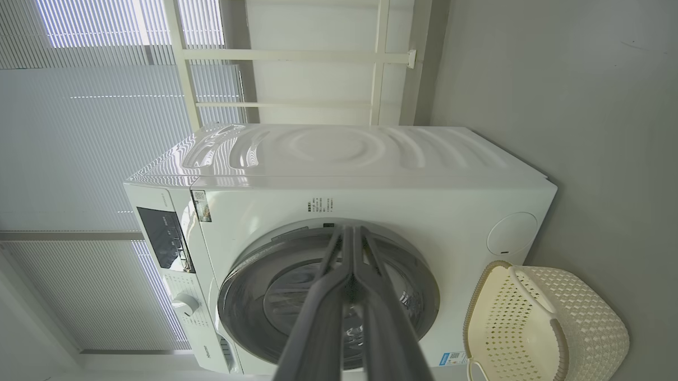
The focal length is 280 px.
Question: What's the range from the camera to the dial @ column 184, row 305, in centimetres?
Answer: 59.7 centimetres

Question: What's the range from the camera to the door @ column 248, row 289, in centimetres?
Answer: 55.1 centimetres

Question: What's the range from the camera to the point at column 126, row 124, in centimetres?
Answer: 139.7 centimetres

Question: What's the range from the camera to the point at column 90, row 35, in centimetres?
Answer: 121.3 centimetres

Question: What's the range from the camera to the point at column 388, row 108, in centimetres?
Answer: 132.3 centimetres

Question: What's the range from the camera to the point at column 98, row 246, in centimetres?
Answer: 173.2 centimetres

